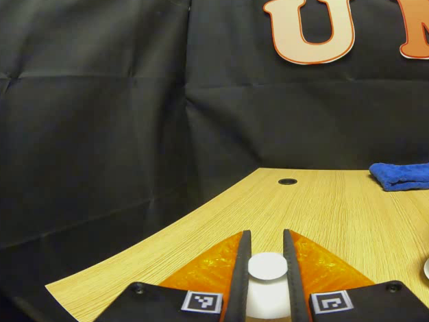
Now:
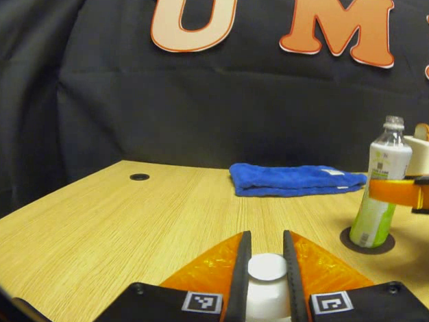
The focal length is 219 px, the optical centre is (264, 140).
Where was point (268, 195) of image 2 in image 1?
[411, 189]
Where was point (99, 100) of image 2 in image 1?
[232, 112]
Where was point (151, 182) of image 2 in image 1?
[301, 185]
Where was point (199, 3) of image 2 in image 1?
[314, 16]
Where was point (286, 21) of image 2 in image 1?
[399, 30]
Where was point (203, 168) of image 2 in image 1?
[340, 170]
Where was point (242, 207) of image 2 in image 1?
[395, 200]
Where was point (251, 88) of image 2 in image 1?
[384, 94]
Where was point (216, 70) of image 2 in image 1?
[350, 79]
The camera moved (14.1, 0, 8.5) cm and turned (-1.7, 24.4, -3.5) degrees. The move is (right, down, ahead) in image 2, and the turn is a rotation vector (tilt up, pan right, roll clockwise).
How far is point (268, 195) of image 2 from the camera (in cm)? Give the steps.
Same point in image 1: (411, 189)
Lens distortion: too large to triangulate
Estimated depth ≈ 52.1 cm
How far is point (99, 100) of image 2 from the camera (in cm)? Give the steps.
Same point in image 1: (232, 112)
Lens distortion: too large to triangulate
Estimated depth ≈ 58.4 cm
